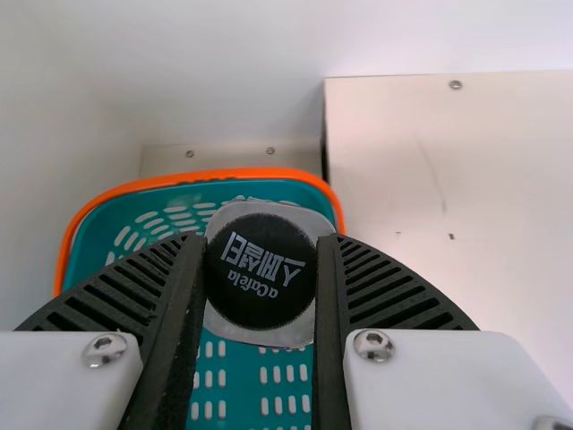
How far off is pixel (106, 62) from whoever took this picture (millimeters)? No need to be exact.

427

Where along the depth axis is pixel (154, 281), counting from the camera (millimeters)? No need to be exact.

96

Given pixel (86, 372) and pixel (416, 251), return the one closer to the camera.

pixel (86, 372)

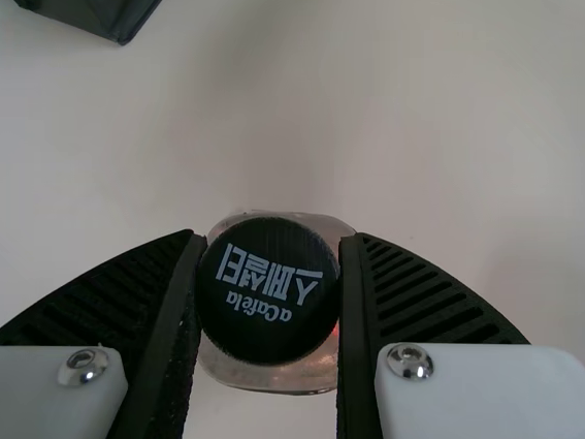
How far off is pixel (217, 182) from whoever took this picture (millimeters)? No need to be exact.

320

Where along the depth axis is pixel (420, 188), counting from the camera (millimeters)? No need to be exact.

302

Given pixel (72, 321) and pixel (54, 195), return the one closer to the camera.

pixel (72, 321)

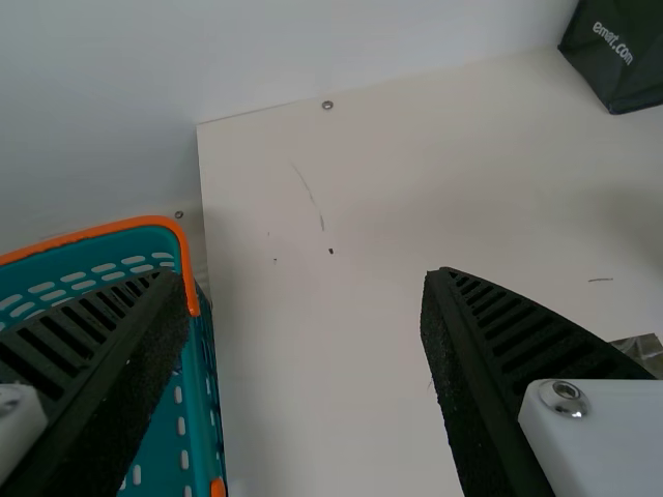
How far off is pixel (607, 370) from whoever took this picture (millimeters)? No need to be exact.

78

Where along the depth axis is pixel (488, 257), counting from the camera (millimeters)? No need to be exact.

398

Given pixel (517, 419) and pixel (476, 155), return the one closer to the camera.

pixel (517, 419)

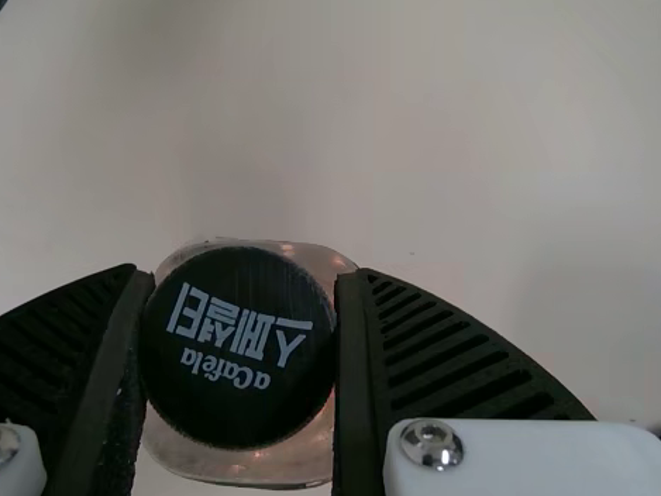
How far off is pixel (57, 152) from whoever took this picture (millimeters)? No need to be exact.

310

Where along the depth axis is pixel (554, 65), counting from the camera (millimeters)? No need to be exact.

327

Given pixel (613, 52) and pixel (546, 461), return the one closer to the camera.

pixel (546, 461)

